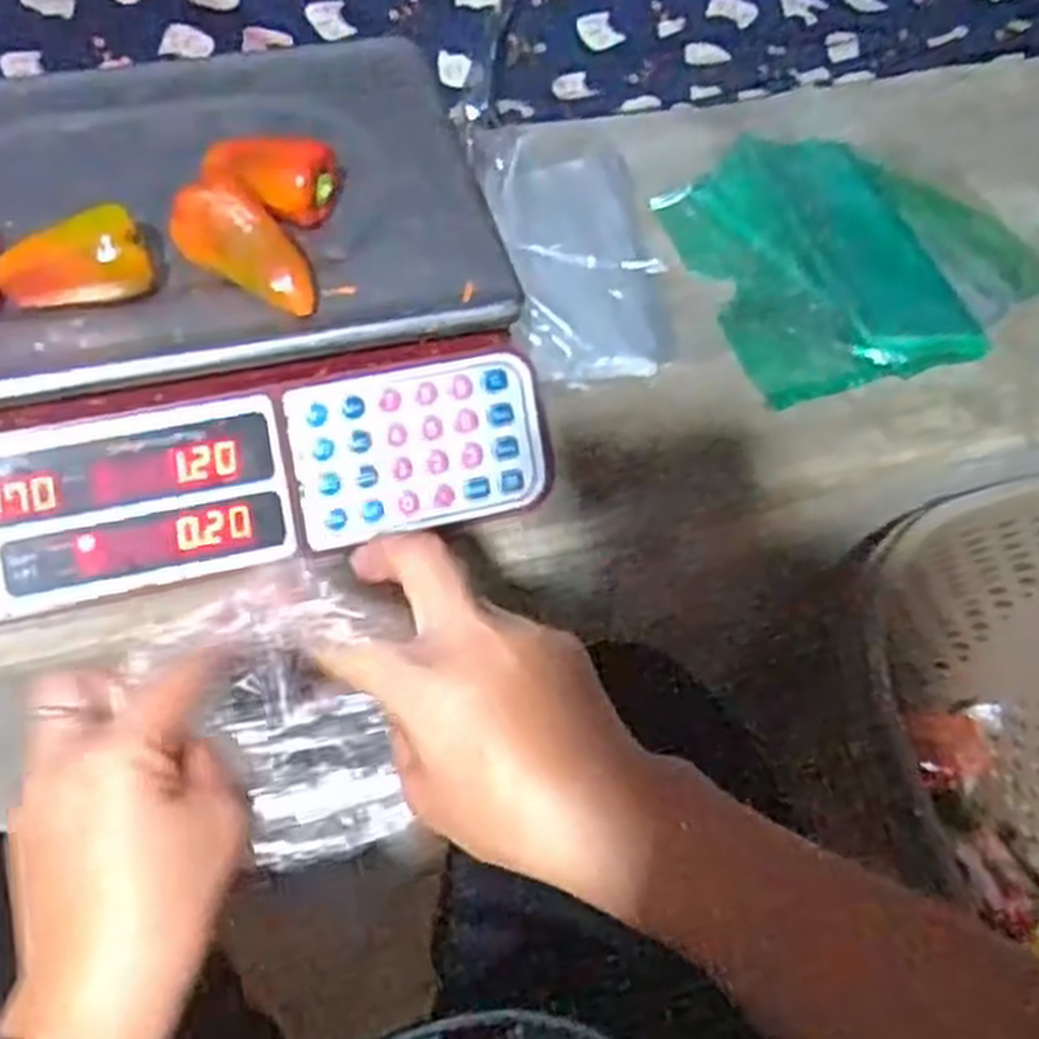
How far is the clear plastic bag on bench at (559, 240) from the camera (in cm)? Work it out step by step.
Edges: (510, 127), (585, 384)
Real size ~ 17.8 cm
Size in the image = sqrt((585 - 510)**2 + (384 - 127)**2) = 268 px
Focal length ~ 1070 px
Depth = focal length * real size / size in the image = 1070 * 17.8 / 268 = 71.1 cm
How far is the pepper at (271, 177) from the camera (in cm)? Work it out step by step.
Edges: (211, 144), (329, 215)
Real size ~ 7.1 cm
Size in the image = sqrt((329 - 211)**2 + (215 - 144)**2) = 138 px
Depth = focal length * real size / size in the image = 1070 * 7.1 / 138 = 55.1 cm
